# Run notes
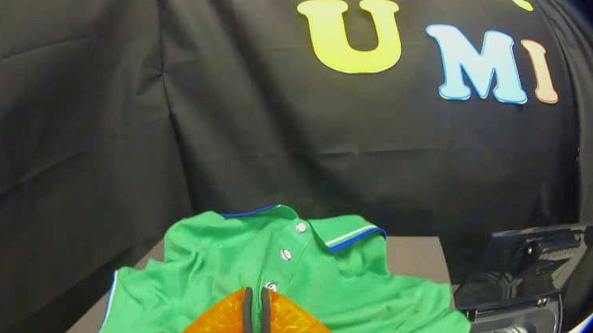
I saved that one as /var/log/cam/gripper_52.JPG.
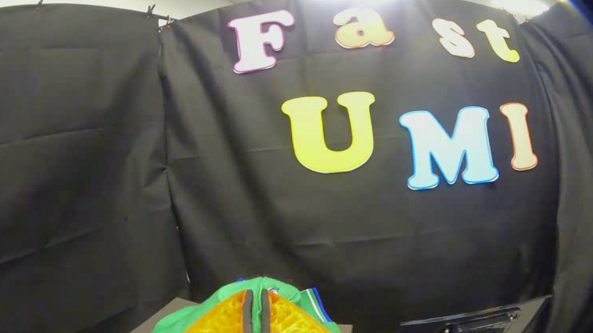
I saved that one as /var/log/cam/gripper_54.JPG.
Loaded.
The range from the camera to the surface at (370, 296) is 878 mm.
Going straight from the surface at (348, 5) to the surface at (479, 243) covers 1190 mm.
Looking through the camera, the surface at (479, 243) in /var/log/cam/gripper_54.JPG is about 782 mm away.
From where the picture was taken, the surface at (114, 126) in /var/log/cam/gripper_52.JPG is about 592 mm away.
